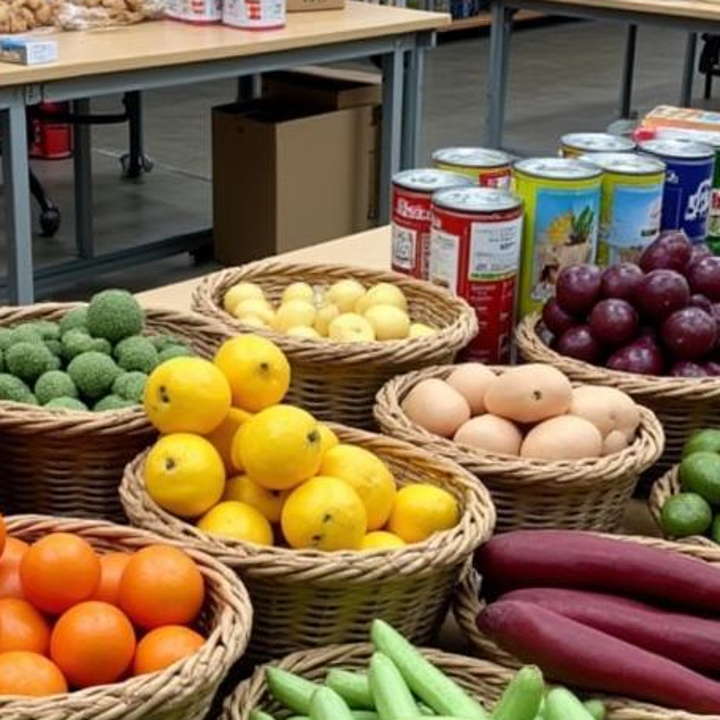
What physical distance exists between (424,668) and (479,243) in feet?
2.48

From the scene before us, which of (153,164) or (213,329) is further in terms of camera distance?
(153,164)

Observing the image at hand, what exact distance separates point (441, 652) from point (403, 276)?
0.74 meters

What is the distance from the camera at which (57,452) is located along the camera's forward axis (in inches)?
60.7

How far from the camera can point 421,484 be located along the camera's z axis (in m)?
1.49

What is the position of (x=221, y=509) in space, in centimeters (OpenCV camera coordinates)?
(-13, 14, 138)

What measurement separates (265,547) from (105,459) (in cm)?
30

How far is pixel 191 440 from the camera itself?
1421mm

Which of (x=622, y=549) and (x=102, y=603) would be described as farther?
(x=622, y=549)

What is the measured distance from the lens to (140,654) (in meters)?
1.16

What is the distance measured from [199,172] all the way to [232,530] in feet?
18.9

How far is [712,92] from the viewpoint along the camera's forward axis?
922cm

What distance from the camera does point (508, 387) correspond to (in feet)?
5.33

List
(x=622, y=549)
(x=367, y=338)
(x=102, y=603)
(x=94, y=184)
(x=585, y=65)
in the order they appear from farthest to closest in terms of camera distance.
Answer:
(x=585, y=65)
(x=94, y=184)
(x=367, y=338)
(x=622, y=549)
(x=102, y=603)

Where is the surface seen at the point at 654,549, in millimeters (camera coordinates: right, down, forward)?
(285, 183, 1430)

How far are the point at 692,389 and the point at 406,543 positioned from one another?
0.48 metres

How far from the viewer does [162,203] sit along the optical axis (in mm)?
6392

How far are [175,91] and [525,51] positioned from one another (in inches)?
112

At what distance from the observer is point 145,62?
4.23m

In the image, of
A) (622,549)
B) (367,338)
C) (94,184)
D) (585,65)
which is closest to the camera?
(622,549)

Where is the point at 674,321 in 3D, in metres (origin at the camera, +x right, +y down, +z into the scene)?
(0.37, -0.04, 1.77)

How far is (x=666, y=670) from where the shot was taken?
1.27 metres

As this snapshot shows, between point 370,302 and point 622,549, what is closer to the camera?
point 622,549
